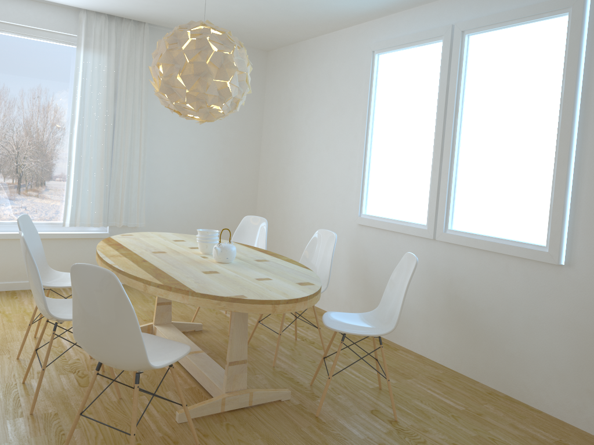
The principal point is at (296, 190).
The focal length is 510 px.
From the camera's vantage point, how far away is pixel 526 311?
320 centimetres

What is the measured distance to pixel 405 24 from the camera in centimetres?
419

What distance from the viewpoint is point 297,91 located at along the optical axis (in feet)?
18.1

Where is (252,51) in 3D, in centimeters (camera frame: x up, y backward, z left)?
(162, -598, 52)

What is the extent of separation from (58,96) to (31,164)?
71 cm

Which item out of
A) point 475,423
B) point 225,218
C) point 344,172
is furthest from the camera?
point 225,218

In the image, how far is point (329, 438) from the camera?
8.47 ft

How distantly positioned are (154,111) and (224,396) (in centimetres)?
347

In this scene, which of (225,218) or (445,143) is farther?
(225,218)

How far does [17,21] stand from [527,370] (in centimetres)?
500

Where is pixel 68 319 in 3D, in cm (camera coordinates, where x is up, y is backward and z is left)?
(-67, -266, 118)

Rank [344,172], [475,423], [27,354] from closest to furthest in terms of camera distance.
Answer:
[475,423] → [27,354] → [344,172]

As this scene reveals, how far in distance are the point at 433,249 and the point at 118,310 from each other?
2509 millimetres

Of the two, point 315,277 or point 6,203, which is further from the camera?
point 6,203

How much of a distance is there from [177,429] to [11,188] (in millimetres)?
3314

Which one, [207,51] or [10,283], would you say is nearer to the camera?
[207,51]

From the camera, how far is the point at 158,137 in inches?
215

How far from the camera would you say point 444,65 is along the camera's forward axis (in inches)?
148

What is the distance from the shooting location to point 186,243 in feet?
12.5

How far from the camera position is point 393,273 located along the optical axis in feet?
10.3

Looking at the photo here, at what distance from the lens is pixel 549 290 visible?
3081 mm

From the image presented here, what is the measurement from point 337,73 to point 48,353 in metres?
3.44

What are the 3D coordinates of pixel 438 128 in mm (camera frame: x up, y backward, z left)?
(452, -3789, -1047)
